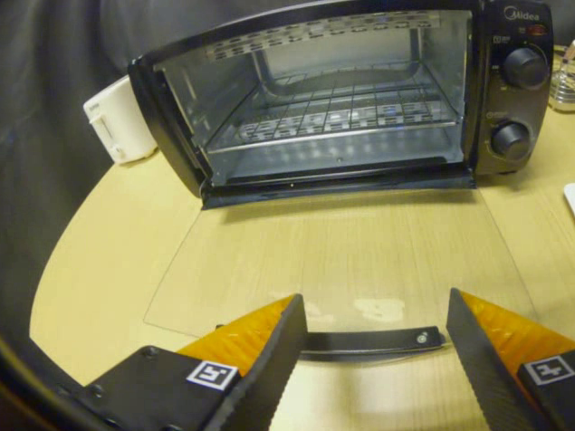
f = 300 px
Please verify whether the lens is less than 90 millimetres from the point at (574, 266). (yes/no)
No.
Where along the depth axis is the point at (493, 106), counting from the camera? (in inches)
6.7
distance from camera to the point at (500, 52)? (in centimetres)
13.3
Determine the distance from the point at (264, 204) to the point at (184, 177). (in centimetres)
9.2
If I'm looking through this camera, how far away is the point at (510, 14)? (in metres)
0.107
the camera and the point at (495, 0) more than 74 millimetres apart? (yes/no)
Yes.
